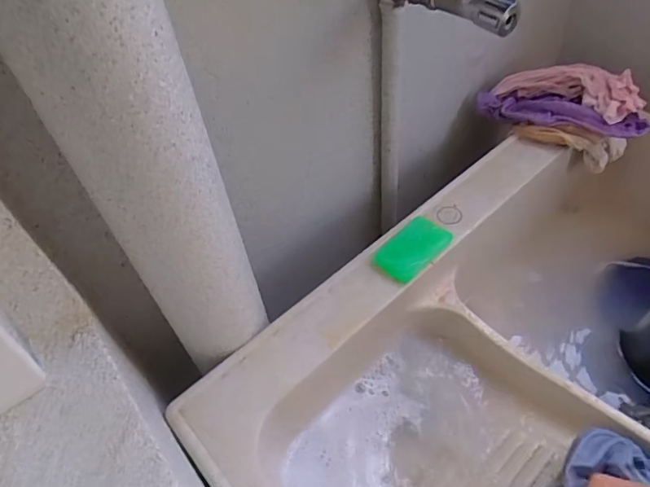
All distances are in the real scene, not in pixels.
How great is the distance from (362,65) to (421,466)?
499 millimetres

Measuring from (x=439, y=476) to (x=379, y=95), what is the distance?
49.0 cm

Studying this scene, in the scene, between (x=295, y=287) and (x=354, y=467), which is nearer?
(x=354, y=467)

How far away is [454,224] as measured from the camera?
643mm

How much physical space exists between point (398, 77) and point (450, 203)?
0.630 feet

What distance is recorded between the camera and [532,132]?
73.8cm

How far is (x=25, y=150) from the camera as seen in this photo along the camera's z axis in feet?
1.334

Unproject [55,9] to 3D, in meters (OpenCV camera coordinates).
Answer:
(-0.148, -0.129, 0.254)

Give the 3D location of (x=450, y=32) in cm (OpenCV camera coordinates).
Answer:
(18.4, -30.9, 67.9)

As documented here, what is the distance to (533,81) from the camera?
0.764 m

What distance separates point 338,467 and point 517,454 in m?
0.207

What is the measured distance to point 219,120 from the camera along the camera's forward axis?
20.70 inches

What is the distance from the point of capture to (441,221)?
655mm

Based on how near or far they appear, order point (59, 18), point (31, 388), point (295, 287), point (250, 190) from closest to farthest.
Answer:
point (59, 18)
point (31, 388)
point (250, 190)
point (295, 287)

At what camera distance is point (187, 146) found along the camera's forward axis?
358mm

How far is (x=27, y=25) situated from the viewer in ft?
0.849

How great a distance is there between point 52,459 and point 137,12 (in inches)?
12.74

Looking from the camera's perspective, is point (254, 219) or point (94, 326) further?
point (254, 219)

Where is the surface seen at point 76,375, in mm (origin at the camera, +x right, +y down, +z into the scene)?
(-210, 112, 391)

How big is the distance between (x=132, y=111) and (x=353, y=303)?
1.168ft

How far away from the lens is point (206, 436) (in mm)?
483

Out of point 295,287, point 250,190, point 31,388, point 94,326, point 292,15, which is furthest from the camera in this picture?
point 295,287

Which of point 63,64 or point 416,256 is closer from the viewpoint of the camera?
point 63,64
